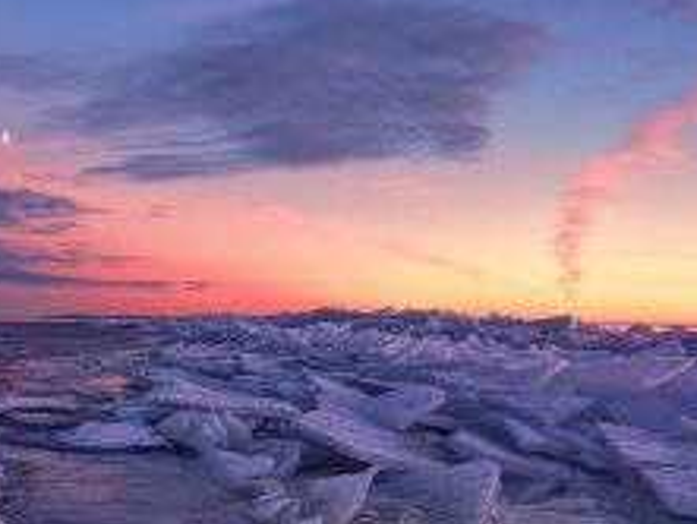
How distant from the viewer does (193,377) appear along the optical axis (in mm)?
11249

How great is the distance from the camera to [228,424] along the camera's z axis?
6.35 metres

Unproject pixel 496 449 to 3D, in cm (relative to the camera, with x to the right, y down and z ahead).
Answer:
(88, 116, 611)

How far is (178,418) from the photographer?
6.31 metres

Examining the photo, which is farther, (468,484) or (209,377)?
(209,377)

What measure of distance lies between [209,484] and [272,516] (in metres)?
0.98

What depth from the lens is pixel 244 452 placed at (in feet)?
19.5

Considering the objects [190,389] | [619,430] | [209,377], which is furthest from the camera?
[209,377]

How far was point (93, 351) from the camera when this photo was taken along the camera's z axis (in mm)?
20549

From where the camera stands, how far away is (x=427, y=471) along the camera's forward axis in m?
5.09

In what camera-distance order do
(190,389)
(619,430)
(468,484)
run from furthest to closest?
(190,389) → (619,430) → (468,484)

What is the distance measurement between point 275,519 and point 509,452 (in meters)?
2.45

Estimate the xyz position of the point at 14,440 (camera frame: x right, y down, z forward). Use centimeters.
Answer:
(-227, 121, 626)

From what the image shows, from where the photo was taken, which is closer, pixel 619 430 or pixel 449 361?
pixel 619 430

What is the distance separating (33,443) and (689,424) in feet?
13.3

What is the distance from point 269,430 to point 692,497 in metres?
2.99

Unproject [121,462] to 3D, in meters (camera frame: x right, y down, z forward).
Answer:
(-1.34, 1.19, 5.52)

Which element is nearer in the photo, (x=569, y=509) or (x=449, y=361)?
(x=569, y=509)

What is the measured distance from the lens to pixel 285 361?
13.9 metres

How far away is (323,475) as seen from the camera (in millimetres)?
5526

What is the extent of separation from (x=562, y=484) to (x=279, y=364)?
777 cm

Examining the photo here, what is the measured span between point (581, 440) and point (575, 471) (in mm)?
348

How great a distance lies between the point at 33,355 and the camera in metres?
18.8
